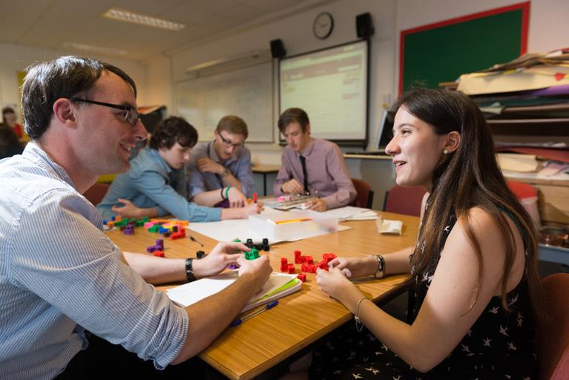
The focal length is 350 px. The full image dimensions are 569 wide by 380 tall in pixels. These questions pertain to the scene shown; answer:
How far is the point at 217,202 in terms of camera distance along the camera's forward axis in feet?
7.93

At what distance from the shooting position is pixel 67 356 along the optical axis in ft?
2.78

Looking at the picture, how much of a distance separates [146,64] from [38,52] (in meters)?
2.11

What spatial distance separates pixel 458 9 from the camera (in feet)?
11.3

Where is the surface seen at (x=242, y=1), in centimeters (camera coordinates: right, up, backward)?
(-55, 243, -457)

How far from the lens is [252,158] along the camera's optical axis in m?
5.79

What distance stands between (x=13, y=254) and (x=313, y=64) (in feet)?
14.7

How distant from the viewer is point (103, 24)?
5.41m

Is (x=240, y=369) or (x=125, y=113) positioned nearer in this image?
(x=240, y=369)

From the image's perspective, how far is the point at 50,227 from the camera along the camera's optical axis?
2.28 feet

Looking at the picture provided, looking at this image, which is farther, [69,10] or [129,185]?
[69,10]

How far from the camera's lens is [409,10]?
12.4 feet

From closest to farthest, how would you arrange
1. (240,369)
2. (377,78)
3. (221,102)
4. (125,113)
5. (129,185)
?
(240,369), (125,113), (129,185), (377,78), (221,102)

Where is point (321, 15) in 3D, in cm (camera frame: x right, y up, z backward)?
(47, 223, -453)

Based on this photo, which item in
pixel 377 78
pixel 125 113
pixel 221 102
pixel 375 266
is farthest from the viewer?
pixel 221 102

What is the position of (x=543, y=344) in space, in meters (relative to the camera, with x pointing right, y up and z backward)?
(0.68, -0.41, -0.94)

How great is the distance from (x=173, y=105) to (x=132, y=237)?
6227 mm

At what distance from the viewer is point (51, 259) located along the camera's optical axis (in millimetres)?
688

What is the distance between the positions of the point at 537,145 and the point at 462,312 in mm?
2142

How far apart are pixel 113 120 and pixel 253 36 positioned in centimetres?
505

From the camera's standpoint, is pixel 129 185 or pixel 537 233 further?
pixel 129 185

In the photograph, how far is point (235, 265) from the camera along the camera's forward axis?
1.23m

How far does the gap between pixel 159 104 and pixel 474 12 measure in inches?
252
